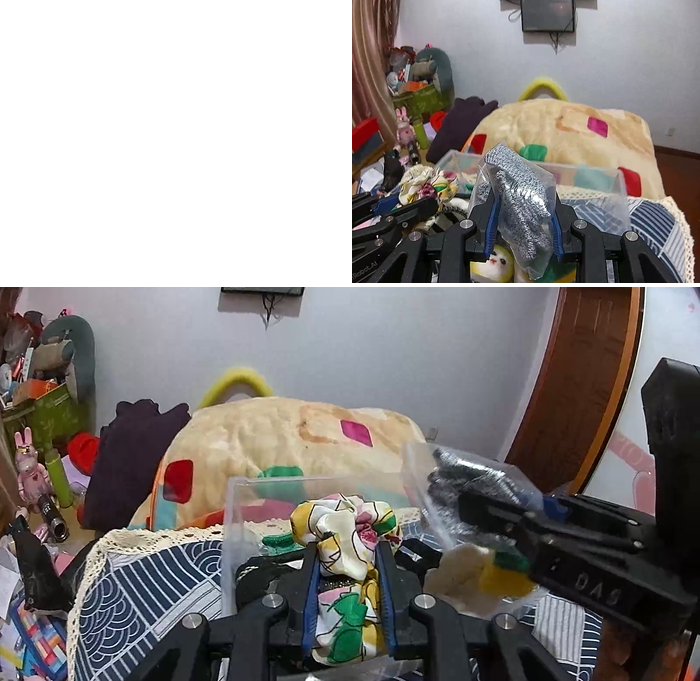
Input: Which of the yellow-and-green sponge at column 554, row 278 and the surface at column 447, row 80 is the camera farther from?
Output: The surface at column 447, row 80 is deeper.
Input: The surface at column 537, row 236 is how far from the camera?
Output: 9.0 cm from the camera.
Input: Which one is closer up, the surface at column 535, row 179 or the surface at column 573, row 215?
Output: Should be the surface at column 573, row 215.
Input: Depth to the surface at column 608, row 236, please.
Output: About 7.0 cm.
